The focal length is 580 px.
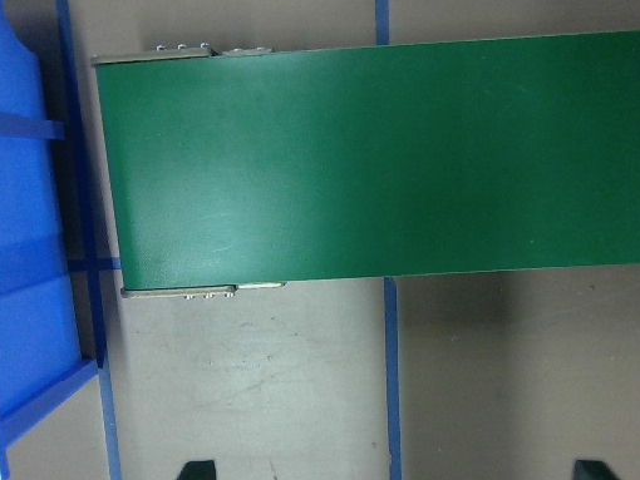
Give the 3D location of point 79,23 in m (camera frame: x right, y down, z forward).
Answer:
(-0.181, -0.164, 0.458)

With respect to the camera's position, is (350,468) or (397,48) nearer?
(397,48)

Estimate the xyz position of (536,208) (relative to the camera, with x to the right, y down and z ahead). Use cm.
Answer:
(14.4, -2.1, 38.0)

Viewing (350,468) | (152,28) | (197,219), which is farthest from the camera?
(350,468)

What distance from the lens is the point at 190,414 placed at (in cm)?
49.2

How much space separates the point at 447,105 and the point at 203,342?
0.883 ft

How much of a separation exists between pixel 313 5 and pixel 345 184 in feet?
0.490

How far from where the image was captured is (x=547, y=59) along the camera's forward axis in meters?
0.367

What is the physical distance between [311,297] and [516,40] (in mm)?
240

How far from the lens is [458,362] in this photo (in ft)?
1.533

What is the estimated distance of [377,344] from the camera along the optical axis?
1.545ft

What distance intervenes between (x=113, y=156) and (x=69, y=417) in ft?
0.795

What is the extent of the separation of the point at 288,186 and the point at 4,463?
24.5 centimetres

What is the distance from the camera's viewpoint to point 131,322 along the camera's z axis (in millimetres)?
485

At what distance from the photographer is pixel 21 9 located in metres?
0.460

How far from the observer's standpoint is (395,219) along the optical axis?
0.389 m

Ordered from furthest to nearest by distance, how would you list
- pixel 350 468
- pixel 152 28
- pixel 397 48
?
1. pixel 350 468
2. pixel 152 28
3. pixel 397 48

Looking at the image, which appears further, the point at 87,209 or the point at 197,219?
the point at 87,209

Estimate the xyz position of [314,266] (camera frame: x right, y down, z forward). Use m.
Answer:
(-0.004, 0.018, 0.397)

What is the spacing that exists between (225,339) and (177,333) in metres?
0.039

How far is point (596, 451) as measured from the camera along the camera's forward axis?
468 millimetres

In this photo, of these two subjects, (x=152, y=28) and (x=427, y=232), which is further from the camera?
(x=152, y=28)

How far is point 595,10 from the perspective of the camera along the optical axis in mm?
425
